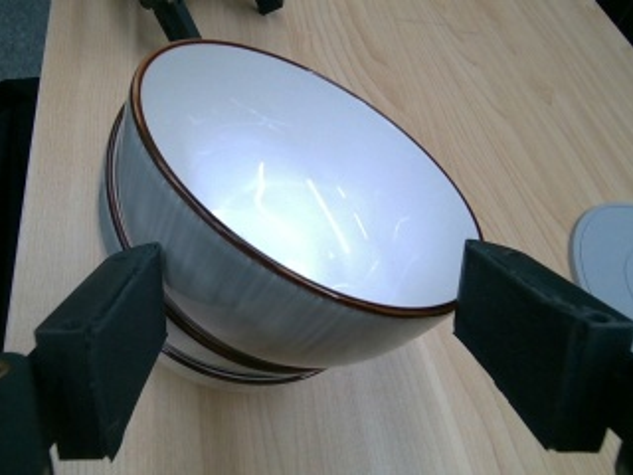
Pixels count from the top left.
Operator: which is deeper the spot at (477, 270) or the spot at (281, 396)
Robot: The spot at (281, 396)
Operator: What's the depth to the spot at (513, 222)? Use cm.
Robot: 31.8 centimetres
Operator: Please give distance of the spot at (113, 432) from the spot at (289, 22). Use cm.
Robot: 35.9 centimetres
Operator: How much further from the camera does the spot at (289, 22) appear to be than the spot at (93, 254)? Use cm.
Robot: 15.0 centimetres
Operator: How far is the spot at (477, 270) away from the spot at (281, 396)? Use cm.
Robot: 14.0 centimetres
